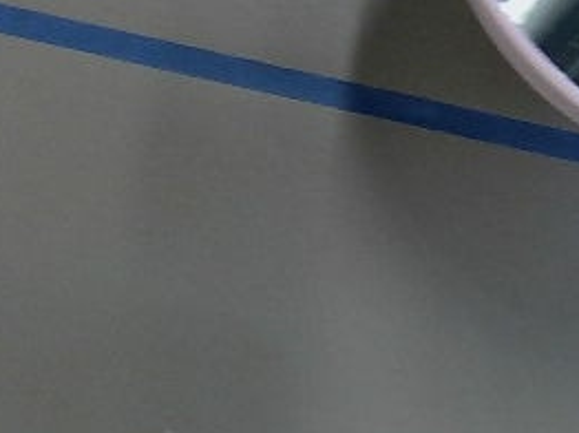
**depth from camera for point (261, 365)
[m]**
About 0.347 m

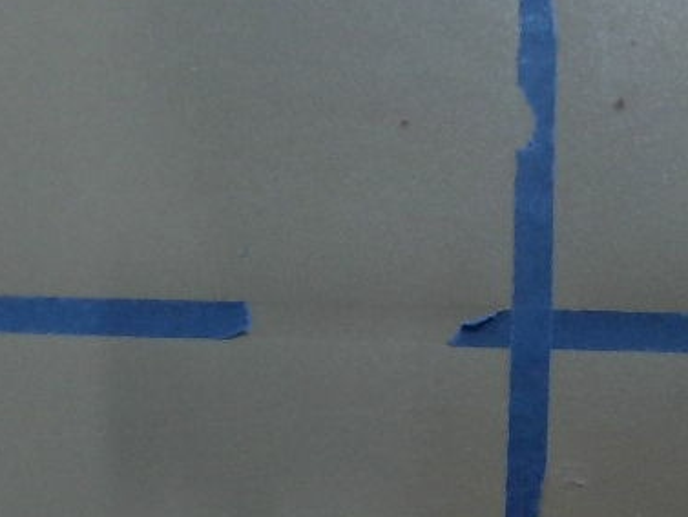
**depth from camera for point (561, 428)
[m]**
About 0.203 m

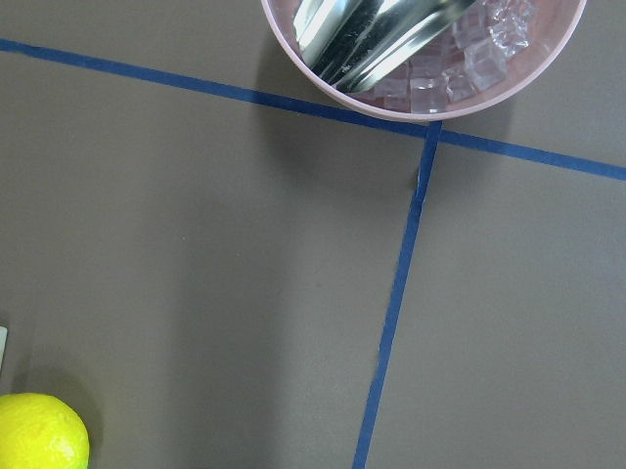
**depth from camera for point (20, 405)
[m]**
About 0.341 m

